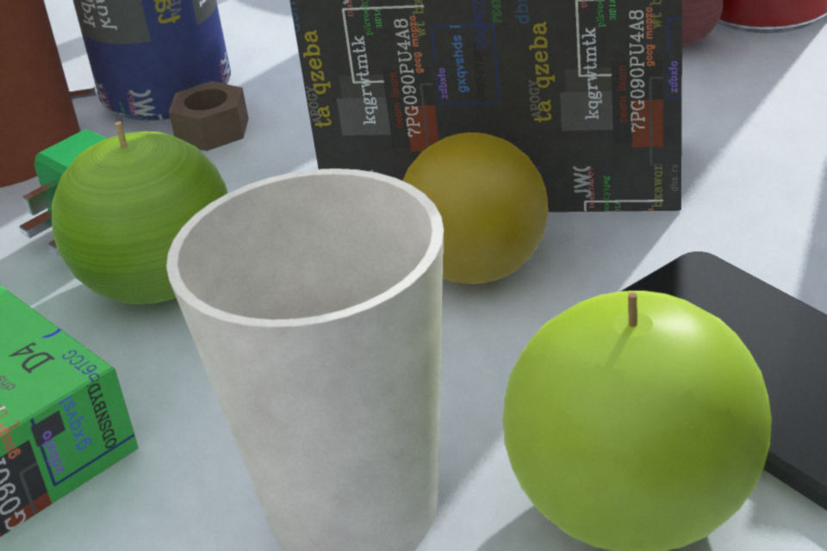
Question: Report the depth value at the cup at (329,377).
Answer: Approximately 0.363 metres.

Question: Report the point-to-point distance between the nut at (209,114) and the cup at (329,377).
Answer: ~0.294 metres

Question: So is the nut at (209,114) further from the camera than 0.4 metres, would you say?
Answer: Yes

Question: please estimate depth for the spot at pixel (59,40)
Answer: Somewhere near 0.756 metres.

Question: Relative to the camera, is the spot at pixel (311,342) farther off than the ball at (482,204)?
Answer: No

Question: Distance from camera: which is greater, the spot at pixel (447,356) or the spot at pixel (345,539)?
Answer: I think the spot at pixel (447,356).

